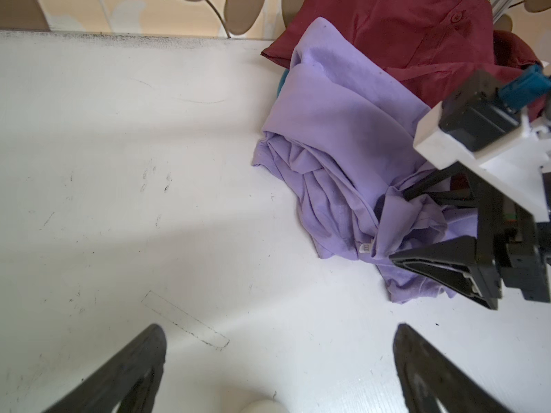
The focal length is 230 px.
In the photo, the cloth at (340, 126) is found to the right of the gripper.
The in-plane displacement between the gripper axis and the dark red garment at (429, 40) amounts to 20.8 cm right and 13.4 cm up.
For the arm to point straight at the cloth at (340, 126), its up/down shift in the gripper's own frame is 4.5 cm up.
